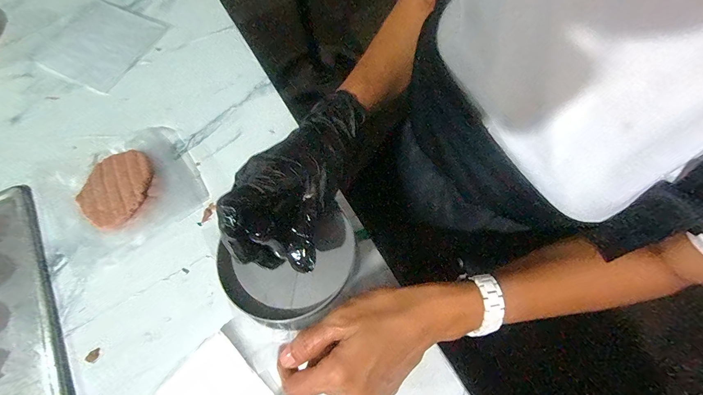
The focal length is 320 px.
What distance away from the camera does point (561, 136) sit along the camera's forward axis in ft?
0.655

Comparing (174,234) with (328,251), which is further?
(174,234)

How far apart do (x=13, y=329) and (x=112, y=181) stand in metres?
0.156

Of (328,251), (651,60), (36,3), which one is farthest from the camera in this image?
(36,3)

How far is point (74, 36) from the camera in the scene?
1.437 ft

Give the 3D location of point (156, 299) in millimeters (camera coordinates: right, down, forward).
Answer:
(-183, 96, 301)

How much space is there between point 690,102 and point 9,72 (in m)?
0.671

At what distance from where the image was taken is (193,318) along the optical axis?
11.45 inches

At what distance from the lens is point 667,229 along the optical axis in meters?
0.191

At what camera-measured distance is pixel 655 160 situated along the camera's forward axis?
164mm

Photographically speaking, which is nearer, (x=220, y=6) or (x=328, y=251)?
(x=328, y=251)

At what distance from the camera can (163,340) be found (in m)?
0.283

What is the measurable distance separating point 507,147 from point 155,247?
332 mm

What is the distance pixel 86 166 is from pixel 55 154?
4.6 centimetres

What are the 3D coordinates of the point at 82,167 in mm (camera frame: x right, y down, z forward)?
(-292, -33, 348)

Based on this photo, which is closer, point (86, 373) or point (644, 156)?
point (644, 156)

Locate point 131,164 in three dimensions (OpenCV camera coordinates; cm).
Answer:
(-23.0, -3.4, 33.4)

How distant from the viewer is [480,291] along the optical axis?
0.774 ft

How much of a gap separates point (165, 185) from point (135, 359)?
0.164m

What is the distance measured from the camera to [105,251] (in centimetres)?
31.2

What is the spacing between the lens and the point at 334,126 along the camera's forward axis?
26.4 centimetres

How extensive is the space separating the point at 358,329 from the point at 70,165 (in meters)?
0.357

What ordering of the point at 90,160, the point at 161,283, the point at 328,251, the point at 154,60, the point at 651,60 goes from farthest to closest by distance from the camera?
1. the point at 154,60
2. the point at 90,160
3. the point at 161,283
4. the point at 328,251
5. the point at 651,60
